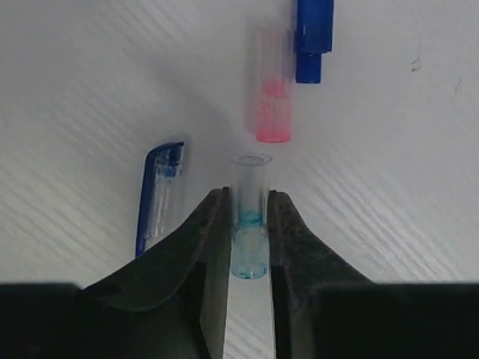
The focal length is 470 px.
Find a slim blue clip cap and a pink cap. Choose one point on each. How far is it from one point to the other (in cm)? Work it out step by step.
Slim blue clip cap: at (314, 28), depth ~ 15.5 cm
Pink cap: at (274, 39), depth ~ 15.9 cm
Offset across the image ~ 1.4 cm
Depth offset = 15.9 - 15.5 = 0.4 cm
Total distance = sqrt(offset across the image**2 + depth offset**2) = sqrt(1.4**2 + 0.4**2) = 1.5 cm
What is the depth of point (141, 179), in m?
0.17
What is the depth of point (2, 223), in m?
0.16
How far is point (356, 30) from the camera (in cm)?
16.8
